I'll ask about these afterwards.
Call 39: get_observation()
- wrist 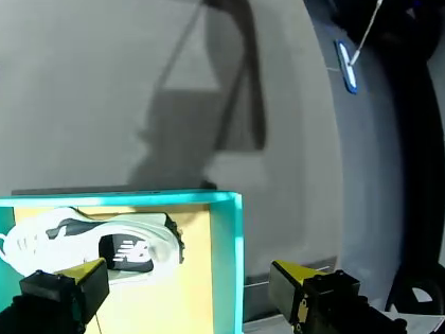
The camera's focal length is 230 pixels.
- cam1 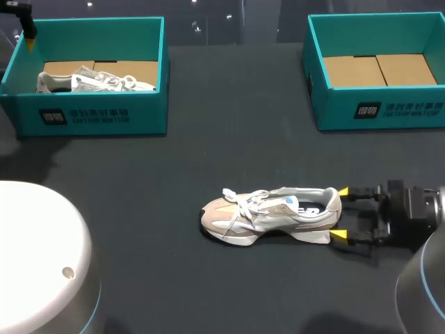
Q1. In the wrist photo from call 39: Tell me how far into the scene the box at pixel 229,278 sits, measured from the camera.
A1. ~24.3 centimeters.

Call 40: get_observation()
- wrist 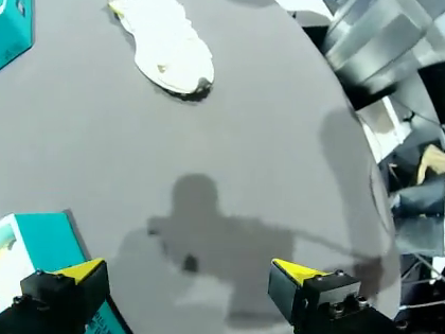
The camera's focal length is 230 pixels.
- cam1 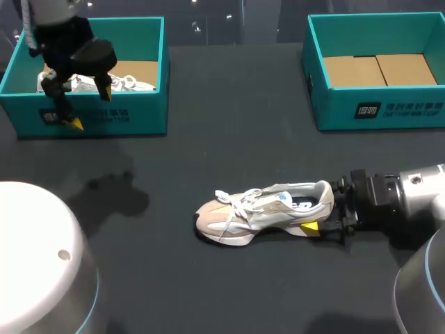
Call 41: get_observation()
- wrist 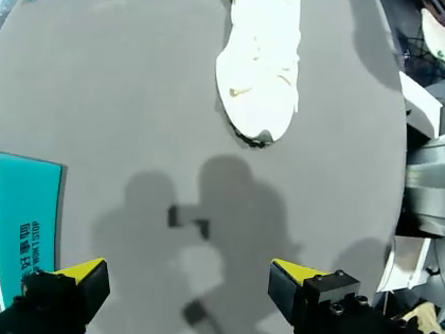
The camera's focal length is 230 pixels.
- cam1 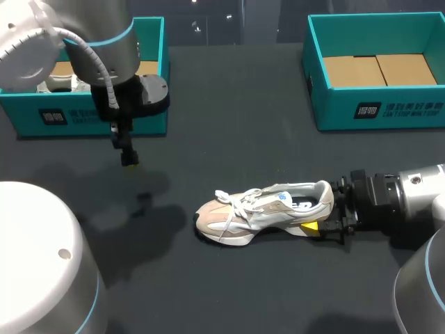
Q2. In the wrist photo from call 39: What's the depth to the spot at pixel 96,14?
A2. ~32.9 centimeters.

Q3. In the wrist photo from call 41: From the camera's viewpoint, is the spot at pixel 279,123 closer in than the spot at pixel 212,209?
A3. Yes.

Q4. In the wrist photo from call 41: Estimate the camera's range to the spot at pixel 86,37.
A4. ~29.6 centimeters.

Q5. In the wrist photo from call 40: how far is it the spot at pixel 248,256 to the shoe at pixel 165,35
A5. ~37.8 centimeters.

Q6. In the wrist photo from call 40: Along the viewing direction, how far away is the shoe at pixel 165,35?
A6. ~30.0 centimeters.

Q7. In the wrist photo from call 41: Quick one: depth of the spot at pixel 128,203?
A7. ~29.3 centimeters.

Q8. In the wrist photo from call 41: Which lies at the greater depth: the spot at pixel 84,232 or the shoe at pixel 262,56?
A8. The spot at pixel 84,232.

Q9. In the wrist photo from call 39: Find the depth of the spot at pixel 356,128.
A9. ~144.3 centimeters.

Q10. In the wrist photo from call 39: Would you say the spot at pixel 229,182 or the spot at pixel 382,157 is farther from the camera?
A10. The spot at pixel 382,157.

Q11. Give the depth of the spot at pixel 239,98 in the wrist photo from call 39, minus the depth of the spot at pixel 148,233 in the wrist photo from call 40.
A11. 6.3 centimeters.

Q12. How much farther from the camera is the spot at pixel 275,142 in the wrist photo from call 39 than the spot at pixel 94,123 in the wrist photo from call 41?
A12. 9.7 centimeters.

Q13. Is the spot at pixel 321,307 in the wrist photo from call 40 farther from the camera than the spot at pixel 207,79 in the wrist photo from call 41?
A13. No.

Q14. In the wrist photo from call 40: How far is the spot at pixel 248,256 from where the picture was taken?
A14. ~34.4 centimeters.

